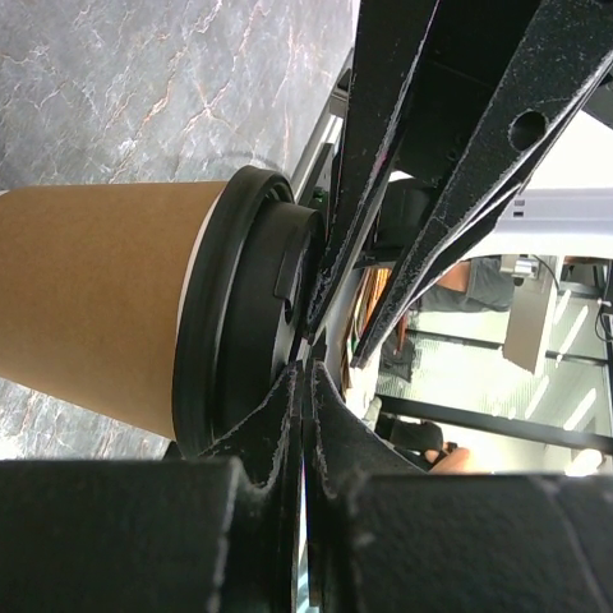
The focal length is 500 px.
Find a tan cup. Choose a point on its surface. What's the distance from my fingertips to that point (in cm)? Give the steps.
Where the fingertips would meet: pixel (301, 371), depth ≈ 14.9 cm
Tan cup: pixel (58, 284), depth ≈ 13.1 cm
Forward = object depth − fingertip depth = 13.1 − 14.9 = -1.8 cm
Right of the fingertips ≈ -6.4 cm
Down from the fingertips ≈ -2.5 cm
Distance = √(forward² + right² + down²) = √((-1.8)² + (-6.4)² + (-2.5)²) = 7.1 cm
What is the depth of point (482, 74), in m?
0.146
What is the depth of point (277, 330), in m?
0.118
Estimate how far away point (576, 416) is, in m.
4.107
